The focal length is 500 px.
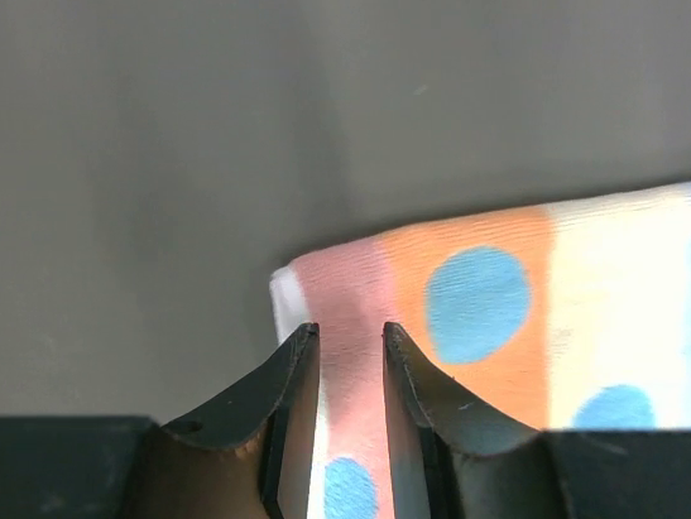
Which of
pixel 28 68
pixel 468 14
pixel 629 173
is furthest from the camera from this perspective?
pixel 629 173

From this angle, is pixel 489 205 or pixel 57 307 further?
pixel 489 205

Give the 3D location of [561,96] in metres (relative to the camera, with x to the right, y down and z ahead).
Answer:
(0.078, -0.059, 0.178)

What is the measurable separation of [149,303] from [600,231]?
6.48 inches

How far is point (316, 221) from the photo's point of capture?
0.547 feet

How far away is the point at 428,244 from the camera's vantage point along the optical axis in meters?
0.169

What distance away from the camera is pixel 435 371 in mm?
102

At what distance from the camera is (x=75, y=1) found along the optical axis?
14.5cm

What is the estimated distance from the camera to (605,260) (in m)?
0.190

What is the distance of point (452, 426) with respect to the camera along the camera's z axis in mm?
73

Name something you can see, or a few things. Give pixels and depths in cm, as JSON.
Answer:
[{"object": "dotted towel", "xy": [492, 311], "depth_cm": 17.7}]

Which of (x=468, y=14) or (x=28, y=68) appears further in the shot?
(x=468, y=14)

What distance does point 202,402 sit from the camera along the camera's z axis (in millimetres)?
167

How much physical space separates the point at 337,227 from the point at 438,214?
0.036 meters

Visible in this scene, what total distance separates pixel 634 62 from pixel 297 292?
0.149 m

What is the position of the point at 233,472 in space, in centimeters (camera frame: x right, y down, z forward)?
(-1.1, 2.2, 4.9)

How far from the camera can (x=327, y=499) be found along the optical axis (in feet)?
0.578

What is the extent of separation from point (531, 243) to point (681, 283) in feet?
0.241
